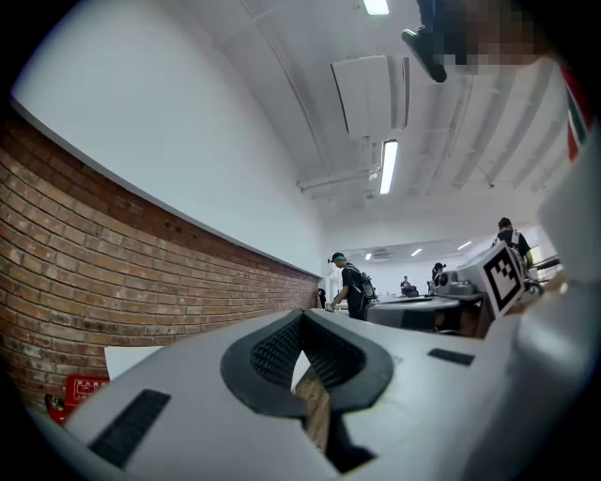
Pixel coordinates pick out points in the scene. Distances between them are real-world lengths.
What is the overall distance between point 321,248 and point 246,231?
8.493ft

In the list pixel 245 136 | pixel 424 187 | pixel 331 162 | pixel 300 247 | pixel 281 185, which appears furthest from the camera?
pixel 424 187

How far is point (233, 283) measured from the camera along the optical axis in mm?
1075

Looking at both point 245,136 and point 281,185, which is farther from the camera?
point 281,185

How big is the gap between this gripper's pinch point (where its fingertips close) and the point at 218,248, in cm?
107.0

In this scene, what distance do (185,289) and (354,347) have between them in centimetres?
99.7

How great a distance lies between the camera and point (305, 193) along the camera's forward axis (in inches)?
106.60

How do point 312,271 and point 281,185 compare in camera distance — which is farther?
point 312,271

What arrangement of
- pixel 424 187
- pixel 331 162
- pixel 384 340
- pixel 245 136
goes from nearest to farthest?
1. pixel 384 340
2. pixel 245 136
3. pixel 331 162
4. pixel 424 187

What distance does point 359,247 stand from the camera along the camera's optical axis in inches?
134.94

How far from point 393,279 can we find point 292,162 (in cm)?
437.9

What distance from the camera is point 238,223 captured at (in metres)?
1.022

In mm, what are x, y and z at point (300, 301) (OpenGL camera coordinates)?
(19, -1038, -2315)

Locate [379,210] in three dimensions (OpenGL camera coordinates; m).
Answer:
(2.141, 0.795, -3.469)

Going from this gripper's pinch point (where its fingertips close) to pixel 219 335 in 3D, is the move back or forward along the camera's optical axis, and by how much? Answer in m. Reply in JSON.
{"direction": "back", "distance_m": 0.051}

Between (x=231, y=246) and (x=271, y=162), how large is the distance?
112.0 centimetres

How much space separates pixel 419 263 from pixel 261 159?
5.157 metres

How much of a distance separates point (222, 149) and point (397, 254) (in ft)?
16.362

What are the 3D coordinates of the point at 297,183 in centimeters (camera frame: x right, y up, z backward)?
(-4.6, 97.8, -233.7)

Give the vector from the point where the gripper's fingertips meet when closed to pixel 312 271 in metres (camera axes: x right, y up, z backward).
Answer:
(0.223, -0.537, -2.498)

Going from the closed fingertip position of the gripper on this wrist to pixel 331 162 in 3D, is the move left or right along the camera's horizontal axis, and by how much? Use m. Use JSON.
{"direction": "right", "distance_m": 0.590}

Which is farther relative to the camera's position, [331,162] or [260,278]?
[331,162]

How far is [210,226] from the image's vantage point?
79.1 centimetres

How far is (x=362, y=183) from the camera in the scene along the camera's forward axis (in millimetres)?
2664

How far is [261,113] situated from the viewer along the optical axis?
54.91 inches

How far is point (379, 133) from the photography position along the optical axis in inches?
53.09

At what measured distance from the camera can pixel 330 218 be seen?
12.842 feet
